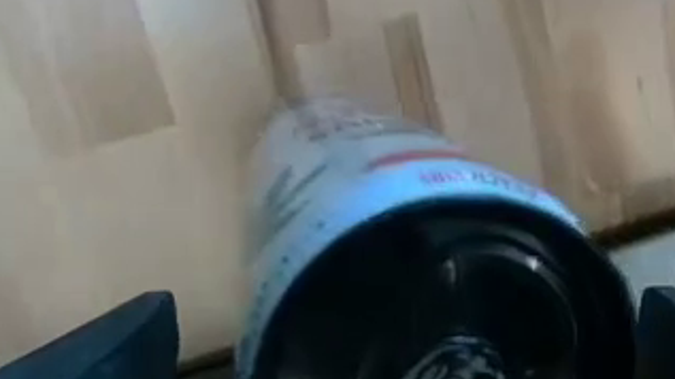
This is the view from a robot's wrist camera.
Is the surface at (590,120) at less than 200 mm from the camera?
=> no
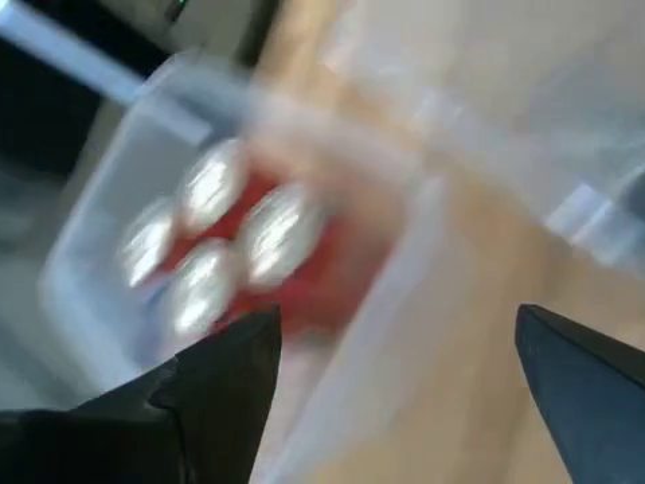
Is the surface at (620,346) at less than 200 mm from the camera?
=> yes
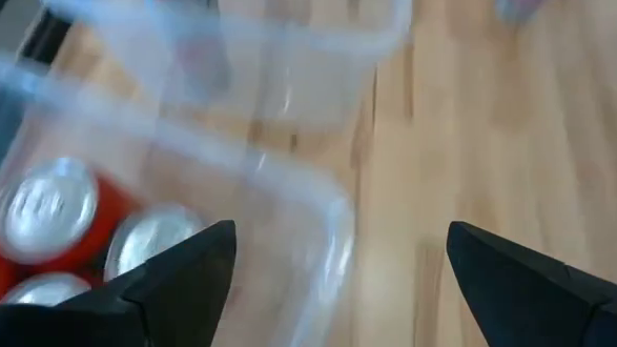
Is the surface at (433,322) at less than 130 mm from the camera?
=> no
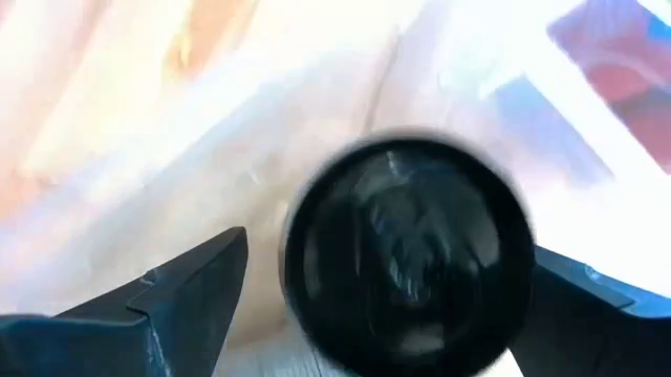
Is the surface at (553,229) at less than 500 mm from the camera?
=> yes
